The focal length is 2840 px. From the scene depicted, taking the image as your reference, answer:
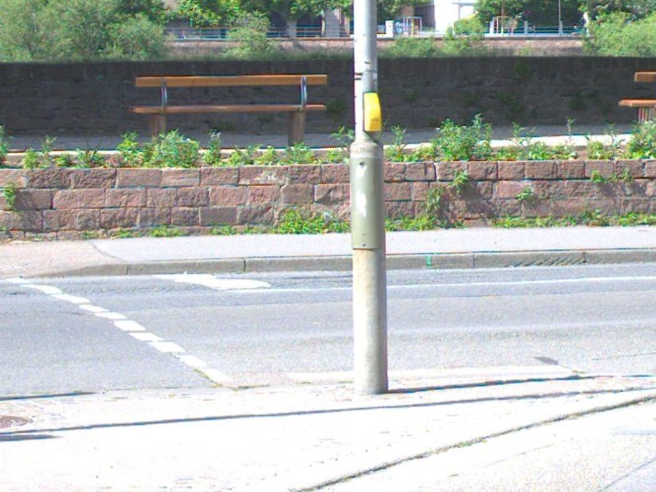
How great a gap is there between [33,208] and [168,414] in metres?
13.4

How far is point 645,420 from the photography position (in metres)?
13.1

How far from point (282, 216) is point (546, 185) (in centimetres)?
265

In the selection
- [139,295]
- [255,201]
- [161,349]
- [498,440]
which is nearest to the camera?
[498,440]

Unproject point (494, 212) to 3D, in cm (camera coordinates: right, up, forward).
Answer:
(162, 32, 2750)

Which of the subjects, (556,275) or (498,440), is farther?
(556,275)

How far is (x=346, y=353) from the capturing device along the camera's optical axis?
1646 centimetres

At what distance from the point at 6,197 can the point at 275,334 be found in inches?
360

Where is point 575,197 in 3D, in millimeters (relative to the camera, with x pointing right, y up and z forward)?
(2411, 474, 27717)

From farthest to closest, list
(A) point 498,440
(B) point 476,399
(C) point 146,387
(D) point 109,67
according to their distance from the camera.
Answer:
(D) point 109,67 → (C) point 146,387 → (B) point 476,399 → (A) point 498,440

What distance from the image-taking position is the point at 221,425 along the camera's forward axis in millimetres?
12686

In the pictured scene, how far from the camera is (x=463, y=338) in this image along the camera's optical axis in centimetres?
1686

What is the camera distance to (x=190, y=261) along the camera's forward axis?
23922 millimetres

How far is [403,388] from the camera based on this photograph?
1356 centimetres

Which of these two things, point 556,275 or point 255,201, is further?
point 255,201

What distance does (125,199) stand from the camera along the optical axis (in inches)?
1050

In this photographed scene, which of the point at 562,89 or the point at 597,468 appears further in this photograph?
the point at 562,89

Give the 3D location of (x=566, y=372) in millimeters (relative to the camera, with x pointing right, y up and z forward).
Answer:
(1297, -688, 15501)

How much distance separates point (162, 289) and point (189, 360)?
18.1 feet

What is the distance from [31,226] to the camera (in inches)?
1043

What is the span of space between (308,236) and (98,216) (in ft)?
6.49

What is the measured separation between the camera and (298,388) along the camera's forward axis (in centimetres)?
1486

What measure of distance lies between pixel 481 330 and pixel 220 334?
64.4 inches
